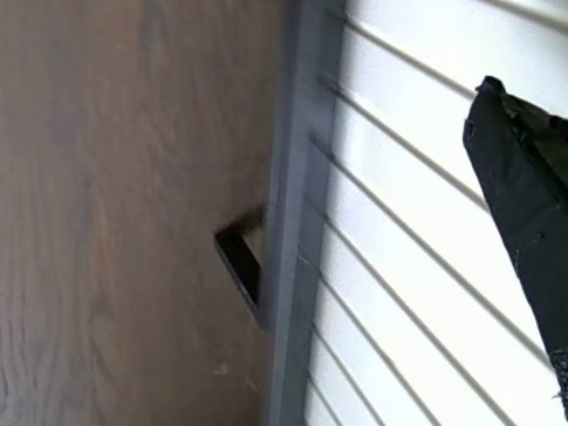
which nearer the point at (226, 46) vs the point at (131, 387) ... the point at (226, 46)
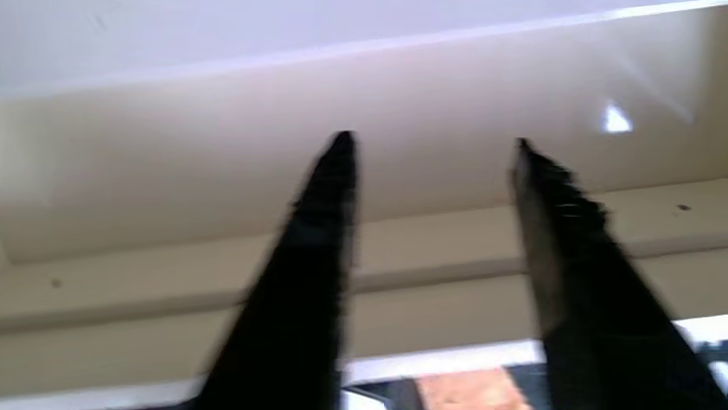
which nearer the point at (503, 11) vs the point at (665, 200) ... the point at (503, 11)
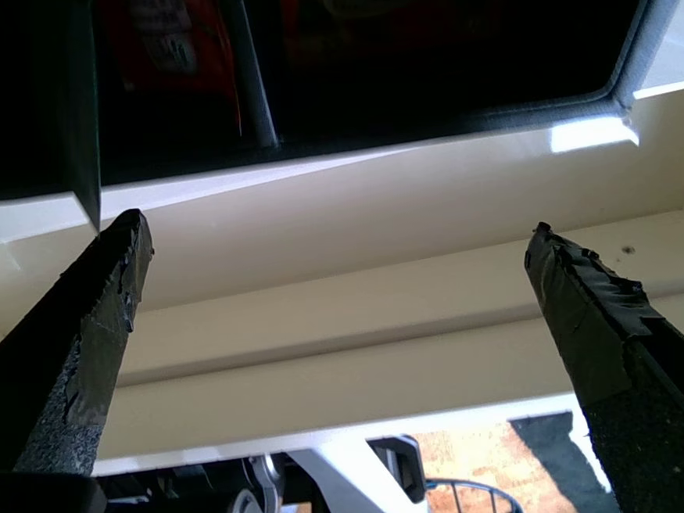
which nearer the point at (675, 387) vs the point at (218, 156) ... the point at (675, 387)
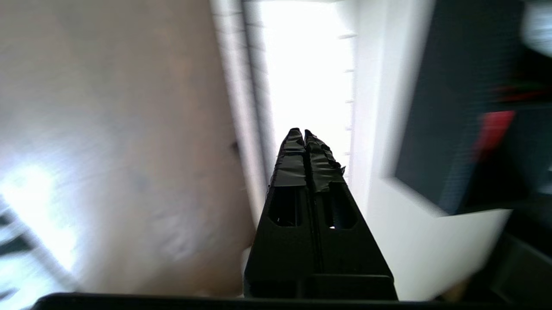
which nearer the point at (58, 171) vs the point at (195, 265) ... the point at (58, 171)
